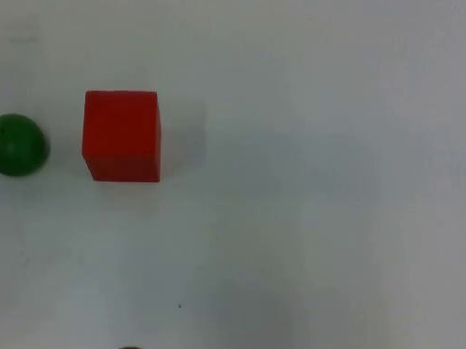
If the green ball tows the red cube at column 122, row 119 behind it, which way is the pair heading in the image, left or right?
left
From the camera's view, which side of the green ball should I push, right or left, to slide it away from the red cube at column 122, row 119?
right
